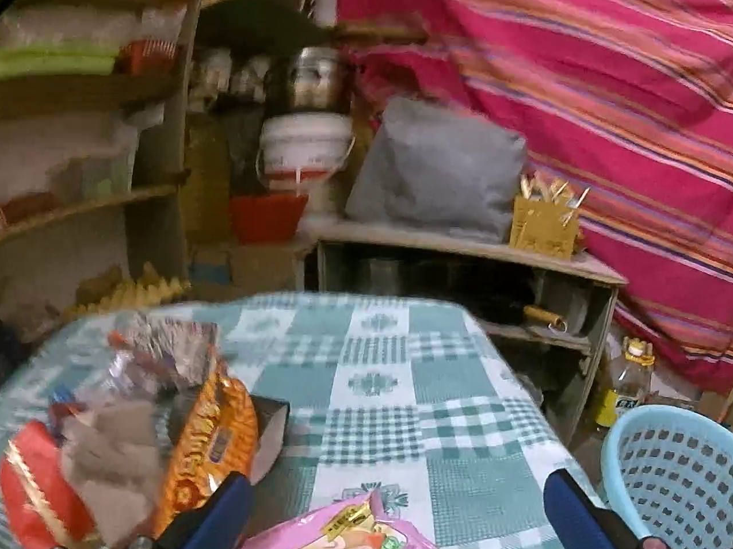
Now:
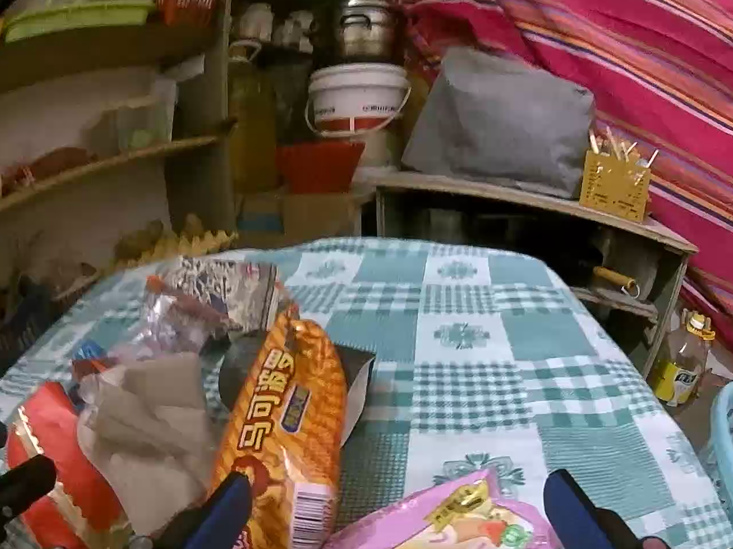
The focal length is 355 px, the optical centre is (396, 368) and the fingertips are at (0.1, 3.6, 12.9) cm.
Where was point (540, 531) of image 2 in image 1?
[411, 542]
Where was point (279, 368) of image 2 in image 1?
[209, 415]
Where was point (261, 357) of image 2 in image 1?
[196, 407]
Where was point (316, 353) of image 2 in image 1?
[239, 403]
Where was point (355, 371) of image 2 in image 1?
[268, 417]
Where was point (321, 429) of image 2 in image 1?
[237, 461]
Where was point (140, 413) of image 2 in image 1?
[108, 448]
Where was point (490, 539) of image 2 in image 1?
[372, 547]
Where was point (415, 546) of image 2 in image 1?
out of view
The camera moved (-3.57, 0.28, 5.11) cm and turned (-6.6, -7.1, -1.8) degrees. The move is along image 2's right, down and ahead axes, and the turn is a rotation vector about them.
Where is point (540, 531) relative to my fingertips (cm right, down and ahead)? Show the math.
Same point in image 1: (411, 542)
Lens distortion: too large to triangulate
Estimated depth ≈ 14.0 cm
Right of the camera ≈ 6.6 cm
Down from the camera ≈ 7.5 cm
From the fingertips = (right, down, depth) - fingertips = (6.6, 7.5, 14.0) - (0.1, 3.6, 12.9) = (6.5, 3.9, 1.1) cm
Between the fingers? no
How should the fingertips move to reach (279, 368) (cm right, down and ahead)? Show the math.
Same point in image 1: (209, 415)
Lens distortion: too large to triangulate
Estimated depth ≈ 15.6 cm
Right of the camera ≈ -5.3 cm
Down from the camera ≈ 0.0 cm
From the fingertips = (right, down, depth) - fingertips = (-5.3, 0.0, 15.6) - (0.1, 3.6, 12.9) = (-5.4, -3.6, 2.7) cm
Between the fingers? no
